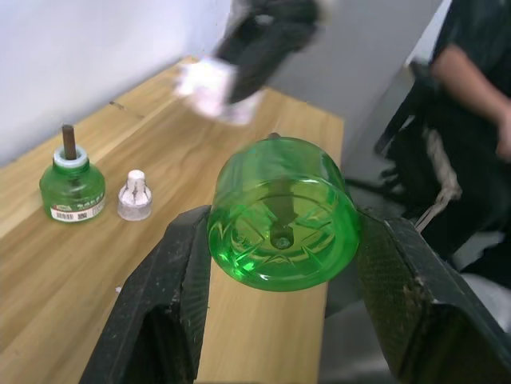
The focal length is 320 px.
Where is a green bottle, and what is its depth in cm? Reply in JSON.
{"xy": [284, 228], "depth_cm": 8.9}
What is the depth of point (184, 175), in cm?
31.8
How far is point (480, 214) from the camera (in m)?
0.860
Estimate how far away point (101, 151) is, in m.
0.311
